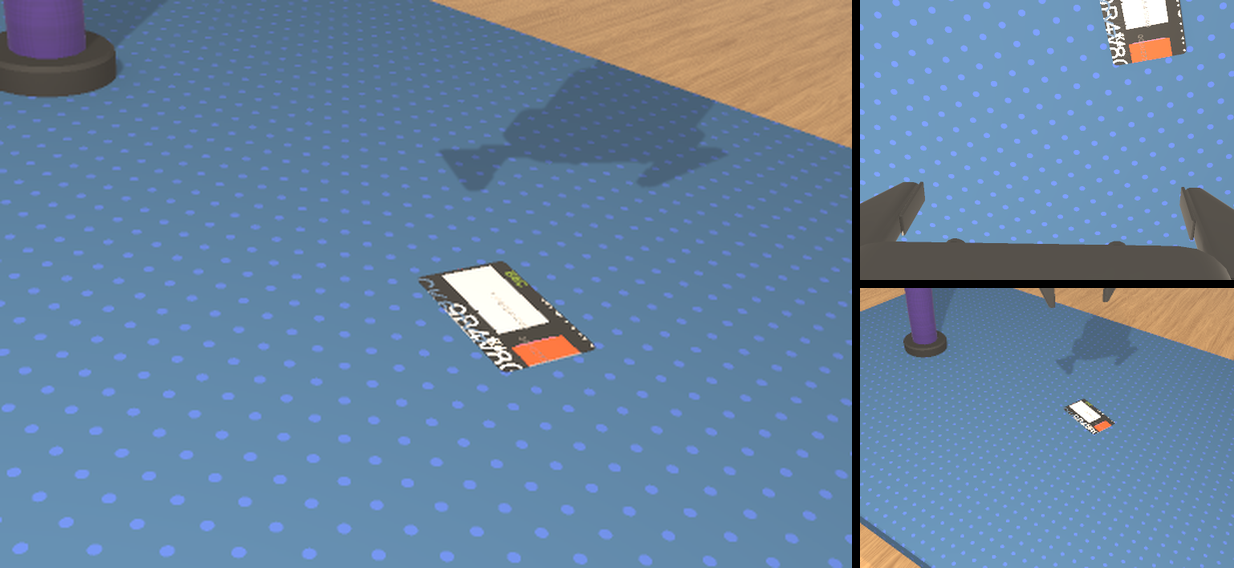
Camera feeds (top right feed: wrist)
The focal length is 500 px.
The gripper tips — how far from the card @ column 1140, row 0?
Roughly 213mm
